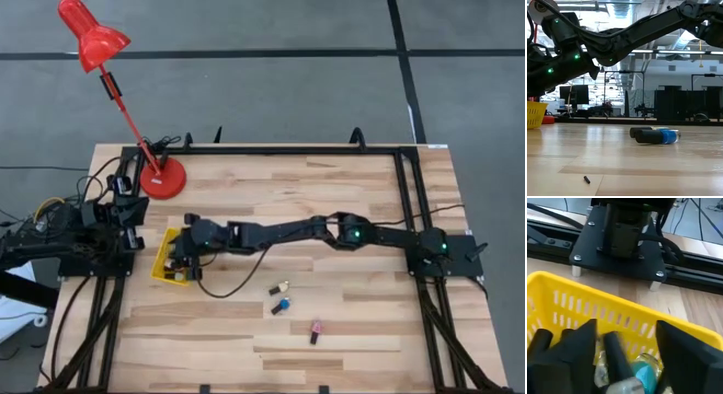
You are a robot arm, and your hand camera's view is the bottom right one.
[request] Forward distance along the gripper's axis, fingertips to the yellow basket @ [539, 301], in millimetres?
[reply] 41 millimeters
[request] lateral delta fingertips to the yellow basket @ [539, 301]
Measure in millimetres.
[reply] Left by 70 millimeters
